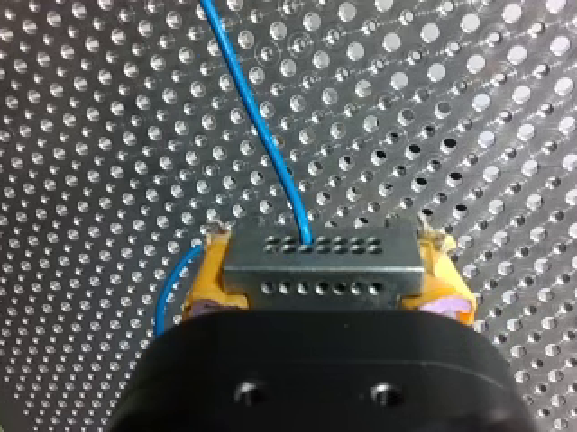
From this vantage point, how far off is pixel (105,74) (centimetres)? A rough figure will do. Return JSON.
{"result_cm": 35}

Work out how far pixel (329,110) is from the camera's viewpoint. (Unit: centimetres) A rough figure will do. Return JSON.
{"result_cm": 31}

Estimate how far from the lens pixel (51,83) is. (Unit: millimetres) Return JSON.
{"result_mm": 366}

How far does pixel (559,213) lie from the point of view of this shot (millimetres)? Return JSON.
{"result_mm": 295}

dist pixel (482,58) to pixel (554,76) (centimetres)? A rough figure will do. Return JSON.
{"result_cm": 4}

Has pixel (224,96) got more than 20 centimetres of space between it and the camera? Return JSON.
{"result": true}

